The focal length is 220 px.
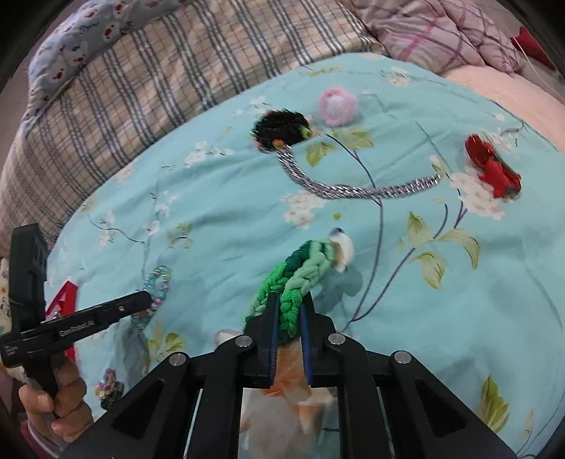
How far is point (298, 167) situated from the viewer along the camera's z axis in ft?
0.640

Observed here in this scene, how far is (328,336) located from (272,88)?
1.250 feet

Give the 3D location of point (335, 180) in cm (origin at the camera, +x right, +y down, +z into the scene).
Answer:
(4.0, -5.1, 17.2)

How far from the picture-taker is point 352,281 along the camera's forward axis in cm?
12.1

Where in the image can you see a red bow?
(493, 166)

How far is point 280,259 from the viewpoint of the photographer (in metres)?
0.148

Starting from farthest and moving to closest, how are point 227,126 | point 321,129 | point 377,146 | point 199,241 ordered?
point 227,126 > point 321,129 > point 199,241 > point 377,146

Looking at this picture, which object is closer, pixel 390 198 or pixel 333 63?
pixel 390 198

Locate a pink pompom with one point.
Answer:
[337,104]

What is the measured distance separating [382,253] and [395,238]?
0.013 meters

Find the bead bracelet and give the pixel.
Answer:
(157, 286)

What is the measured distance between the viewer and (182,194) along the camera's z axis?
0.814ft

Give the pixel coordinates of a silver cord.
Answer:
[353, 191]

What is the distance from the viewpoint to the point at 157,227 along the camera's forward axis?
0.247m

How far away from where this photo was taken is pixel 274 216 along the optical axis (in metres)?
0.171

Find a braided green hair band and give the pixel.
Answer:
[293,279]

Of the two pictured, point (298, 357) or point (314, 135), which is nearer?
point (298, 357)

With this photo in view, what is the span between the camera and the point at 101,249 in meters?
0.300

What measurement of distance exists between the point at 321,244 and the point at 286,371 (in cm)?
7.4

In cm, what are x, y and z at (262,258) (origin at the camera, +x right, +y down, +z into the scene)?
(-1.8, 1.1, 15.5)

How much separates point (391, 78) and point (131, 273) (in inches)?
18.27

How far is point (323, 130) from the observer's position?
21.2 centimetres
